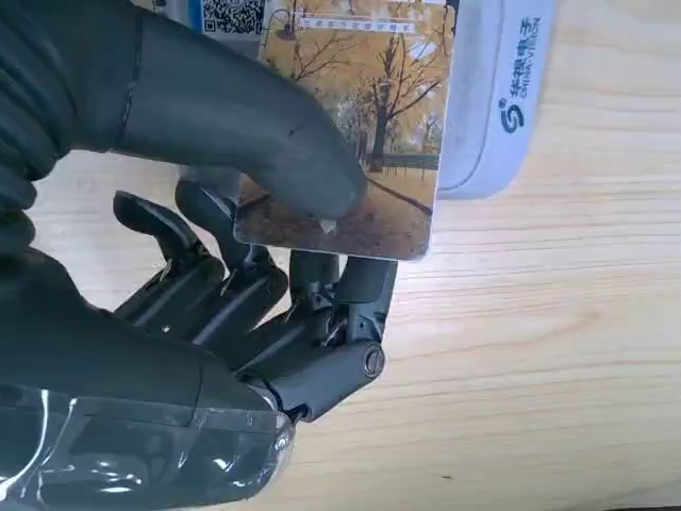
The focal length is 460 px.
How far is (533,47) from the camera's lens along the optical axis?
16.3cm

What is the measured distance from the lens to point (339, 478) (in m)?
0.276

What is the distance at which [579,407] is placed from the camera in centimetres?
27.1

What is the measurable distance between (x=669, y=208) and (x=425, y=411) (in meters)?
0.160

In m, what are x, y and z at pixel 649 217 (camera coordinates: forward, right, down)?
(0.212, 0.145, -0.018)

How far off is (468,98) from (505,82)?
1.5 centimetres

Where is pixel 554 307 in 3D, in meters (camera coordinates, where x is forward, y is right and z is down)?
(0.231, 0.109, 0.026)

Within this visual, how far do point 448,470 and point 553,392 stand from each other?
82mm

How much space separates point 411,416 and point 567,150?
0.527 feet

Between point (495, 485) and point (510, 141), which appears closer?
point (510, 141)

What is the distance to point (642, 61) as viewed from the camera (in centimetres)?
17.7

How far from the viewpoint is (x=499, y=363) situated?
0.246 m

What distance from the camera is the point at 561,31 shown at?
6.63 inches

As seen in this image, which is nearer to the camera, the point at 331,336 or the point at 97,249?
the point at 331,336

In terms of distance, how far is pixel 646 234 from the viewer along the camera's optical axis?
0.216m

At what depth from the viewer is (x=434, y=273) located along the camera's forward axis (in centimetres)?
21.3

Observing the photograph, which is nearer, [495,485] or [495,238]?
[495,238]
